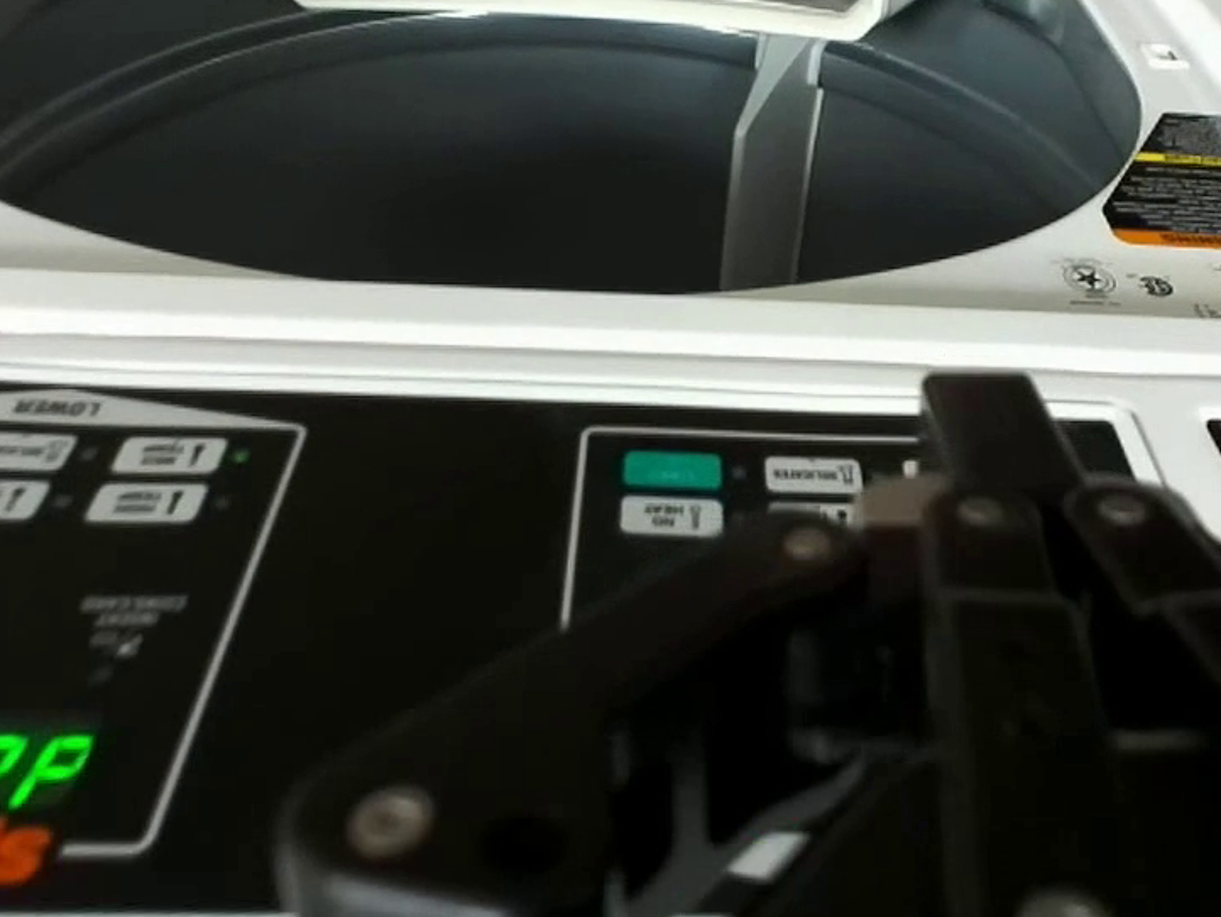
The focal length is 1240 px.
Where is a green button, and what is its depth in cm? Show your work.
Pixel: (672, 469)
Opposite edges: (622, 468), (722, 473)
Size in pixels = √((722 - 622)² + (473 - 468)²) = 100 px
Actual size ≈ 2.4 cm
Depth = focal length · actual size / size in pixels = 1240 · 2.4 / 100 = 29.8 cm
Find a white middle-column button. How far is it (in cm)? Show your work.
Pixel: (814, 474)
Opposite edges: (764, 474), (861, 477)
Size in pixels = √((861 - 764)² + (477 - 474)²) = 97 px
Actual size ≈ 2.4 cm
Depth = focal length · actual size / size in pixels = 1240 · 2.4 / 97 = 30.7 cm
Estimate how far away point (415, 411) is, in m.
0.310
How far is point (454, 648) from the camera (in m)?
0.256
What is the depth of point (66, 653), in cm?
24.7
